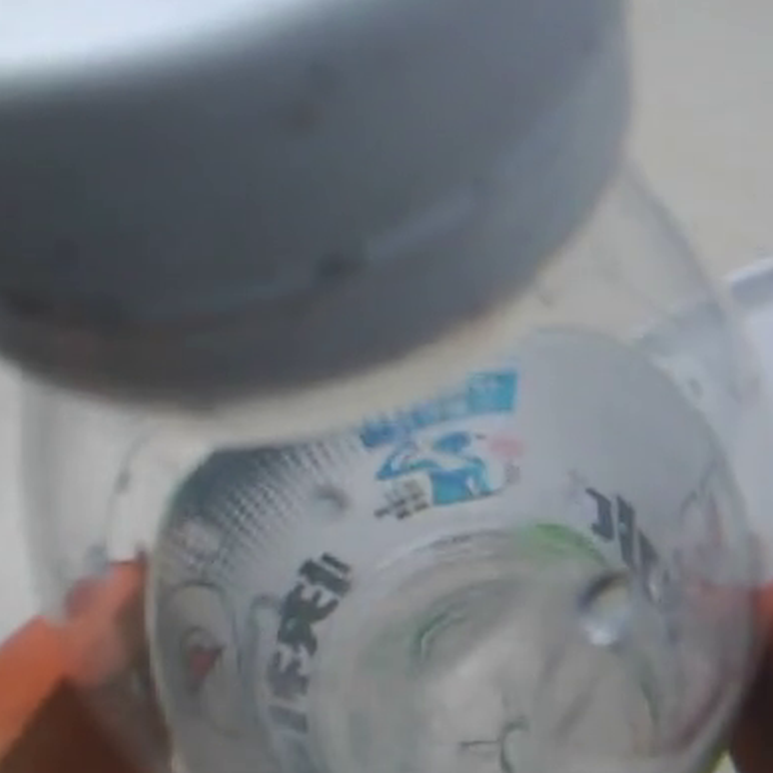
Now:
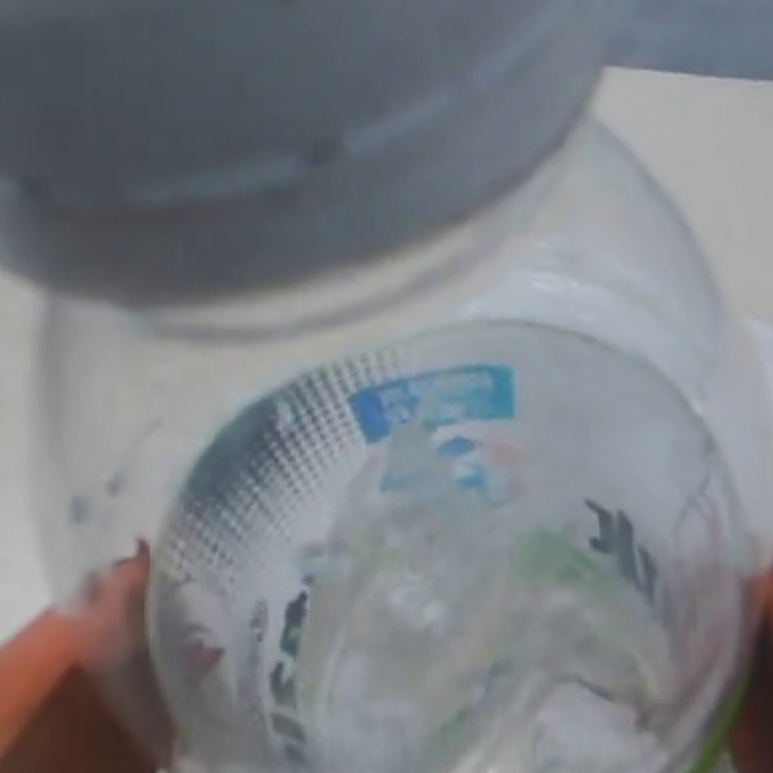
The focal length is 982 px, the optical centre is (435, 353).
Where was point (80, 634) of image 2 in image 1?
on the gripper
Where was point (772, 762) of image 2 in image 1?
on the gripper
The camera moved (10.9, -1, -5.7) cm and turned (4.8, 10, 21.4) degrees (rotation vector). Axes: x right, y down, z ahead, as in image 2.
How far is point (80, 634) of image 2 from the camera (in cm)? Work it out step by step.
Same point in image 1: it moves with the camera, so can't triangulate
Estimated depth ≈ 9.5 cm
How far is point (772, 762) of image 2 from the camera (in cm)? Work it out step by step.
Same point in image 1: it moves with the camera, so can't triangulate
Estimated depth ≈ 10.3 cm
